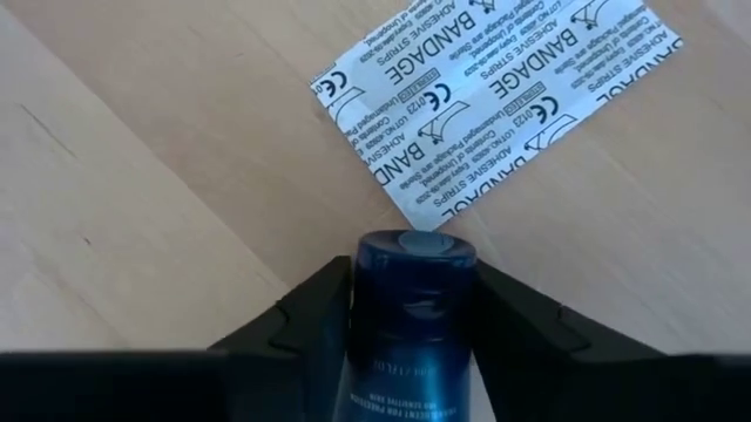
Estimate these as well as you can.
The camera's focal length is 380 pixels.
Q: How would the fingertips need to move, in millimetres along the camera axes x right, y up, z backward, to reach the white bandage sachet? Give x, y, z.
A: (24, 51, 1)
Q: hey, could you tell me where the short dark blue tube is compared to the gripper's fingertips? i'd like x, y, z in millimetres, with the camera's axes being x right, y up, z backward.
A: (-2, -11, 24)
